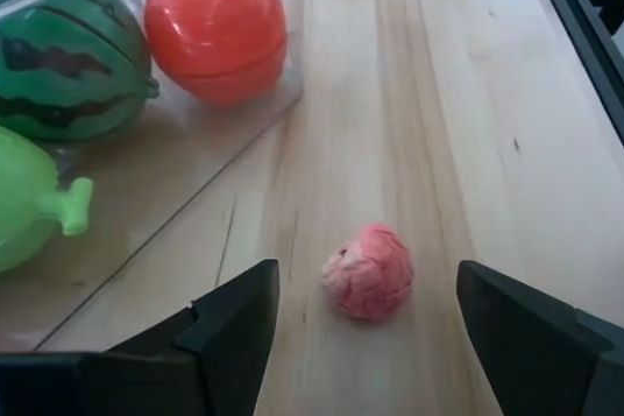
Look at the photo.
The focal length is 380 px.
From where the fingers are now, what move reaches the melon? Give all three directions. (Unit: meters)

left: 0.091 m / up: 0.057 m / forward: 0.020 m

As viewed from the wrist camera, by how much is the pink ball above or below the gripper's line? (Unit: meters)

up: 0.001 m

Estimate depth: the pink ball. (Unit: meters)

0.110 m

